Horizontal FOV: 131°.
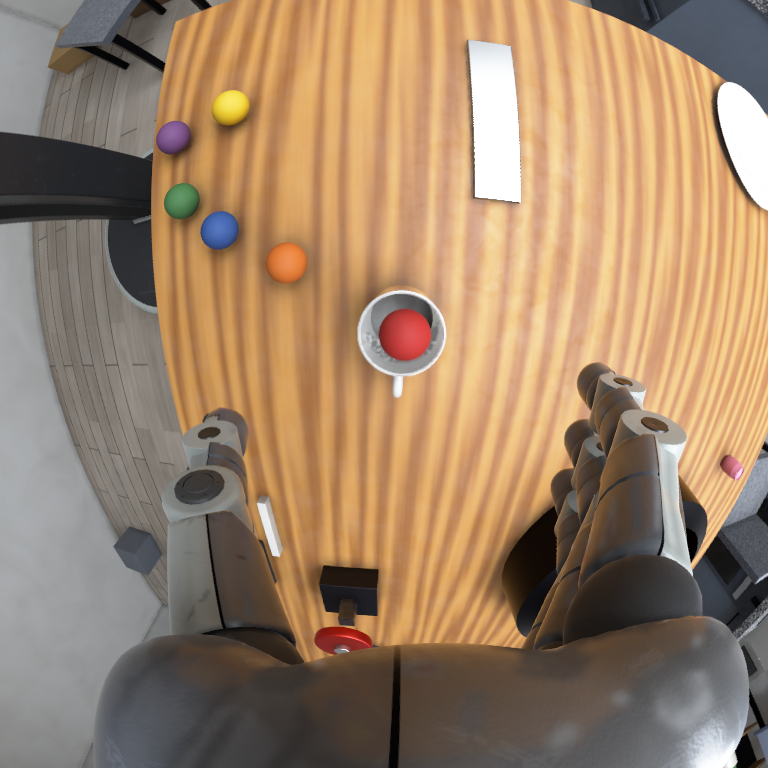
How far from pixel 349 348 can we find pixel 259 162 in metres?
0.276

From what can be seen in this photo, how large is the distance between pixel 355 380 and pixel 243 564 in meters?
0.376

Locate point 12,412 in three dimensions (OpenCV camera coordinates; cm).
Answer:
(-206.2, 15.8, 102.8)

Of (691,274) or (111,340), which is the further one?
(111,340)

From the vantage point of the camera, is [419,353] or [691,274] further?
[691,274]

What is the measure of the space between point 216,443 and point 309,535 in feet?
1.666

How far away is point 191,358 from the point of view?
0.445 metres

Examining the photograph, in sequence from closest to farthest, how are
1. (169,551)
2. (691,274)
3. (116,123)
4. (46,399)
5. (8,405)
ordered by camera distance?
1. (169,551)
2. (691,274)
3. (116,123)
4. (8,405)
5. (46,399)

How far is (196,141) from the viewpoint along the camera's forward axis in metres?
0.327

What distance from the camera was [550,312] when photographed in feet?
1.296

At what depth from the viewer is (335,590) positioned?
547 millimetres

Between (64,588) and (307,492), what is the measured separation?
2361 millimetres

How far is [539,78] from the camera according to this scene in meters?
0.276

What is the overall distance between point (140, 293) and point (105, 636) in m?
2.573

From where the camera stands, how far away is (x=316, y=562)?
588 millimetres

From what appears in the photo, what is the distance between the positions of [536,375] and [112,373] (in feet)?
5.924

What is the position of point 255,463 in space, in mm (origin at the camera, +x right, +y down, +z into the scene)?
(-208, 128, 505)

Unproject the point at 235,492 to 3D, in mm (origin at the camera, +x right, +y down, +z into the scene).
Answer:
(-47, 34, 95)

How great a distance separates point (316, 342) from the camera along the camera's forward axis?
428mm

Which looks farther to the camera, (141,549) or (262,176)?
(141,549)

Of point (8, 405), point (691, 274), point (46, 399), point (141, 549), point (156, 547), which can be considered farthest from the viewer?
point (156, 547)

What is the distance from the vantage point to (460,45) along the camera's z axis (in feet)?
0.877

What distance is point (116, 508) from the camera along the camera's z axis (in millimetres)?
1688
